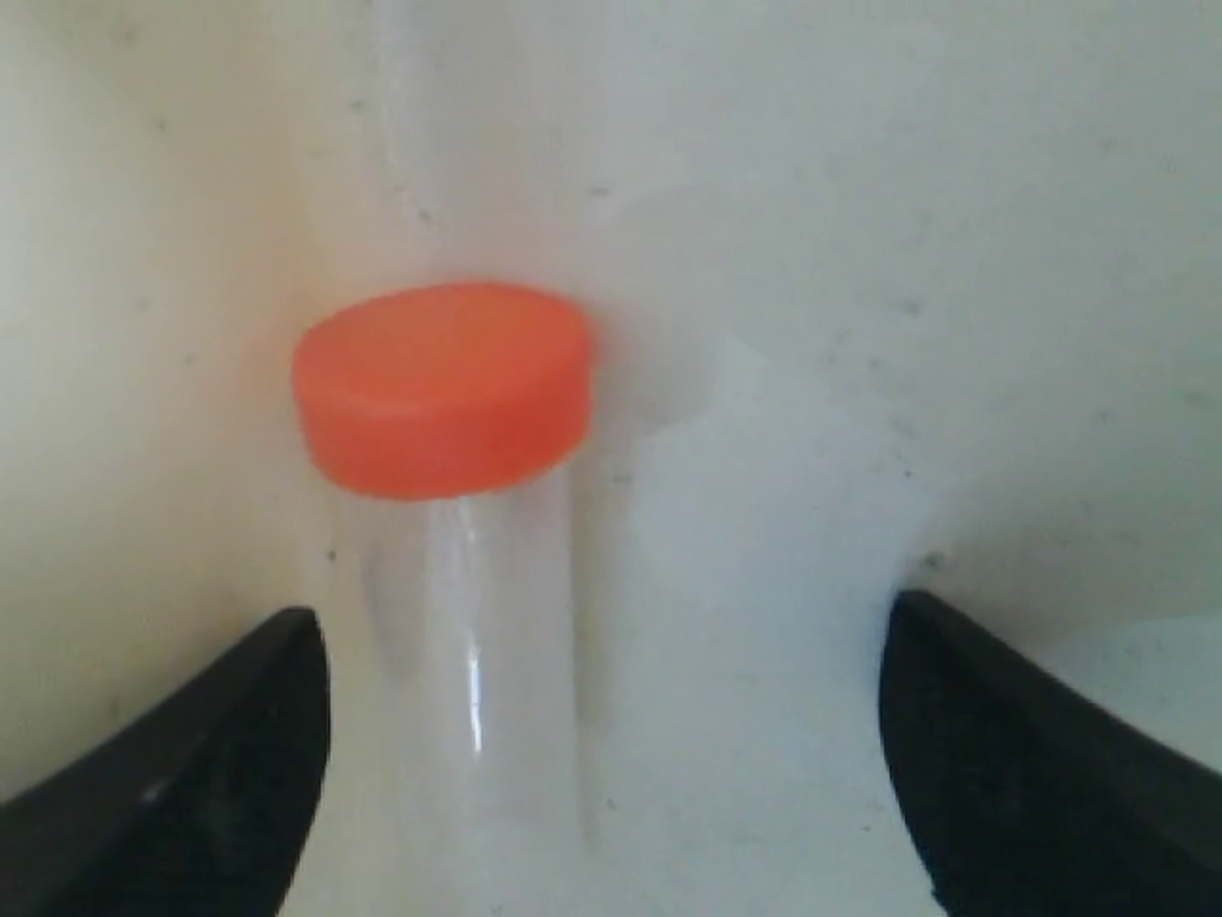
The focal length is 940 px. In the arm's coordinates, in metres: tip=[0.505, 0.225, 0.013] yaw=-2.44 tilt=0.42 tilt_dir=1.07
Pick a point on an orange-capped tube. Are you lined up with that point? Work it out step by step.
Orange-capped tube: at (443, 415)
Going straight down, the gripper lands at: (627, 629)
Offset right in the picture ≈ -0.011 m
Offset up in the picture ≈ 0.042 m
Picture right, in the arm's axes = (cos(yaw), sin(yaw)) = (cos(-2.44), sin(-2.44)) = (-0.764, -0.645)
Picture up, in the arm's axes = (-sin(yaw), cos(yaw)) = (0.645, -0.764)
Move = offset right × picture right + offset up × picture up = -0.011 × (-0.764, -0.645) + 0.042 × (0.645, -0.764) = (0.035, -0.025) m
Target = tip + move = (0.505, 0.225) + (0.035, -0.025) = (0.540, 0.200) m
Distance to move = √(0.035² + (-0.025)²) = 0.043 m
Lined up (within 0.02 m)? 0.043 ≥ 0.02, so no
